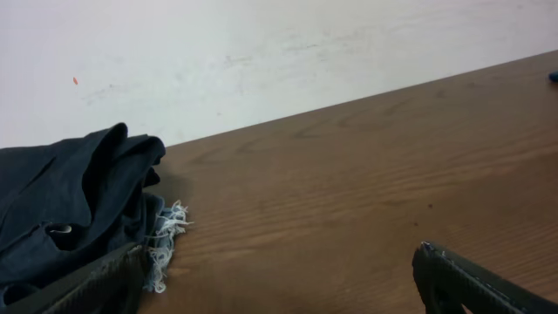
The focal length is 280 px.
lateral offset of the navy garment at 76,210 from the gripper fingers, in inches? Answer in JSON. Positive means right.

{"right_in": -7.0}

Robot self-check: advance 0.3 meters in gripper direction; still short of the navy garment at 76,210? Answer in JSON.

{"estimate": false}

